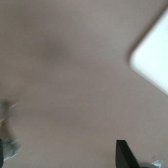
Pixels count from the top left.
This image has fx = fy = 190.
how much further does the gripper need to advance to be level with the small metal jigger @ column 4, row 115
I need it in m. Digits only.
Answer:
0.259
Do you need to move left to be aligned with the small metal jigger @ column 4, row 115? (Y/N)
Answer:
Y
